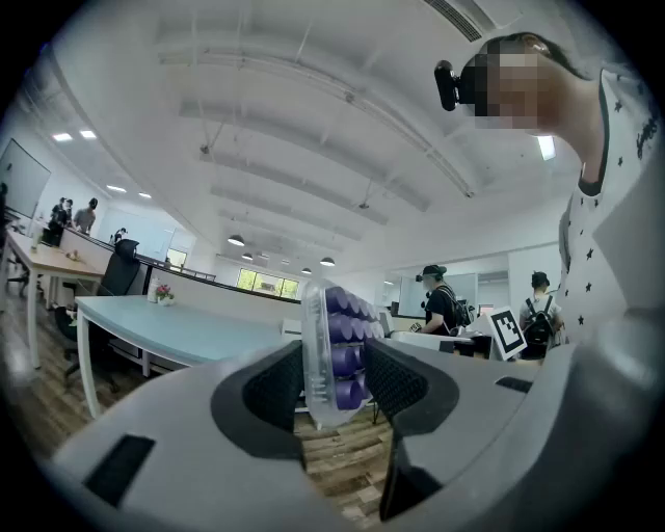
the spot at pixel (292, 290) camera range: 583cm
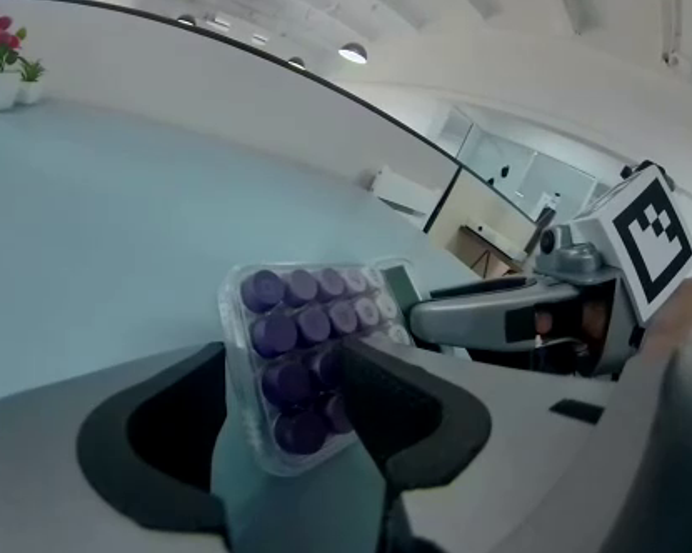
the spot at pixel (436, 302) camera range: 15cm
